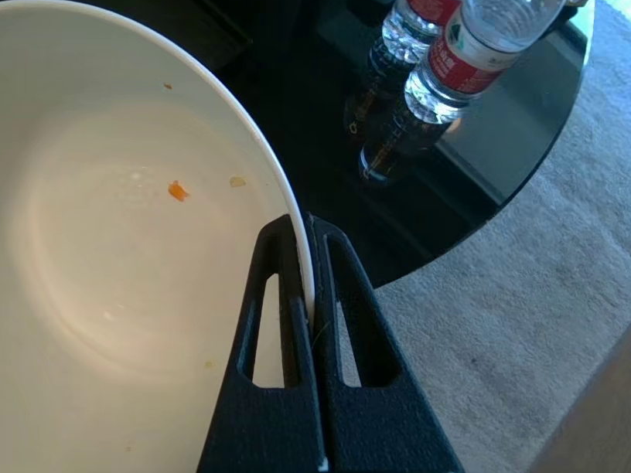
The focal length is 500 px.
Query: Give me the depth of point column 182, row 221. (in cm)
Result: Approximately 16.0 centimetres.
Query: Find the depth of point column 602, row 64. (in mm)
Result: The depth is 1239 millimetres.
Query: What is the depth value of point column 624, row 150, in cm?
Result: Roughly 117.2 centimetres from the viewpoint.
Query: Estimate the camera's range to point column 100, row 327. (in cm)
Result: 16.5 centimetres.
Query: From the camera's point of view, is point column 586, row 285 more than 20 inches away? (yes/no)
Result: yes
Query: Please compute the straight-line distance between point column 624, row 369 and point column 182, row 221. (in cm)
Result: Just about 108.7 centimetres.
